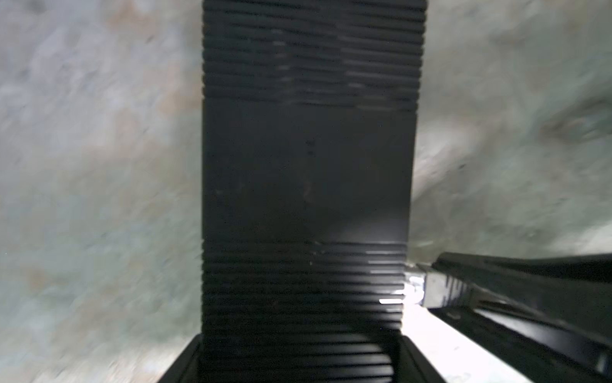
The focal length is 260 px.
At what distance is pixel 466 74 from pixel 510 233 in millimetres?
78

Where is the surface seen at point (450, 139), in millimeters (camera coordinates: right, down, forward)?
(66, -22, 122)

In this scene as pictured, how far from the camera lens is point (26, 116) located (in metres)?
0.092

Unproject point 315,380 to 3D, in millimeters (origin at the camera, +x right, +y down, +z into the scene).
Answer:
(3, 56, 81)

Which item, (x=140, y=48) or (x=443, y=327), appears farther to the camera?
(x=443, y=327)

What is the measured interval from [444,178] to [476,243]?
38 millimetres

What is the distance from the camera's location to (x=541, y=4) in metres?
0.120

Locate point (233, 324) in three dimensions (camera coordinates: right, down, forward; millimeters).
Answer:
(-22, 37, 76)

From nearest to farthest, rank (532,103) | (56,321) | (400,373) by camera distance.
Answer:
(400,373)
(56,321)
(532,103)

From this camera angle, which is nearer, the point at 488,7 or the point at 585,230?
the point at 488,7

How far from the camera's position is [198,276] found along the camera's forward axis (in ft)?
0.361

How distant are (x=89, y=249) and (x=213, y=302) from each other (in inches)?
2.64

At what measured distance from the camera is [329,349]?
8.1 centimetres

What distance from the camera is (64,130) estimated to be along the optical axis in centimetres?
9.5

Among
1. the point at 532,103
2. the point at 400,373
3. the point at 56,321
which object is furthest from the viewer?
the point at 532,103

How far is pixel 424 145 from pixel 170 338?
140 millimetres

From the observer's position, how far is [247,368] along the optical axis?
0.078 m

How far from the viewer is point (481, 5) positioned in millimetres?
115

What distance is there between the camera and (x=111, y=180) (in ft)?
0.327

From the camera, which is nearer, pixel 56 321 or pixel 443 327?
pixel 56 321

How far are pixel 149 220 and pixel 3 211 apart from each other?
53 millimetres

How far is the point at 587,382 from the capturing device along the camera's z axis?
7.1 cm

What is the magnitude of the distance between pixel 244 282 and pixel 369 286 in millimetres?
38
